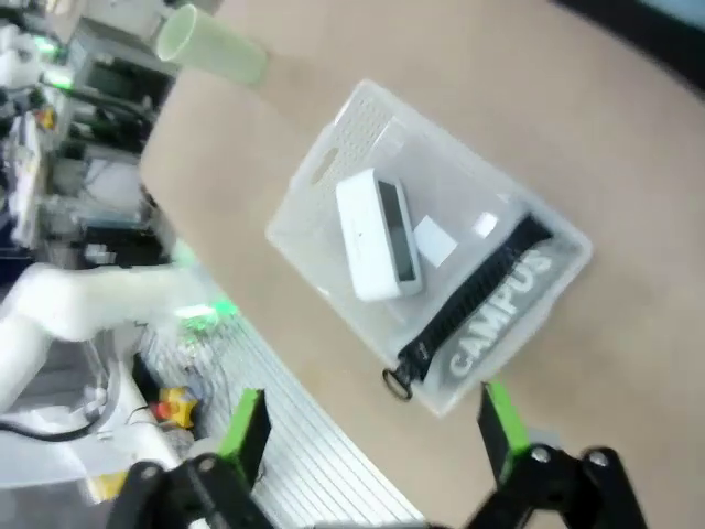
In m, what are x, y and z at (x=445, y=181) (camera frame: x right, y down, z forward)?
(0.103, -0.102, 0.429)

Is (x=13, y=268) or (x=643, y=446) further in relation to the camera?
(x=13, y=268)

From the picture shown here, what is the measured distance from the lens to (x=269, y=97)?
0.569m

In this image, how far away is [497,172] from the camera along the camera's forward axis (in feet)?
1.080

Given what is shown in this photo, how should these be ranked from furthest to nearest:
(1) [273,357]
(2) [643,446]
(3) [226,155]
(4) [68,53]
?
(4) [68,53]
(1) [273,357]
(3) [226,155]
(2) [643,446]

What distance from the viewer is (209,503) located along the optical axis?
8.1 cm

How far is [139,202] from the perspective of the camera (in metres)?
2.213

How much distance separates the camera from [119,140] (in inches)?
79.70

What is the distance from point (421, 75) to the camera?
0.440m

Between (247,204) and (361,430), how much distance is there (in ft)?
1.217

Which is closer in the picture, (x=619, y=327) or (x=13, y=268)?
(x=619, y=327)

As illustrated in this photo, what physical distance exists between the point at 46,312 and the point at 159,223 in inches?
73.66

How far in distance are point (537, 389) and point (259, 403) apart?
1.132 feet

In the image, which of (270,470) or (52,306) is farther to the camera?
(270,470)

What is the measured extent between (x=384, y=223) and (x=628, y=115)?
286 mm

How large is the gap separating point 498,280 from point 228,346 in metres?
0.665

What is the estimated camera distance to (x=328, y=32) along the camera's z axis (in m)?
0.509

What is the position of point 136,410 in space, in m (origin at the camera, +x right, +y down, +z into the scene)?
(-0.553, 0.351, 0.871)

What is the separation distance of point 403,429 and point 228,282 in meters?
0.354

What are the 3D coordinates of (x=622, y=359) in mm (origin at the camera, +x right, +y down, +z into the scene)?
(271, 88, 330)

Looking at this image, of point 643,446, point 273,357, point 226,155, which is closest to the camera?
point 643,446

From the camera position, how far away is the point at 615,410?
1.086 feet

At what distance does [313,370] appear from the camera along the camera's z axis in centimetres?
53.5
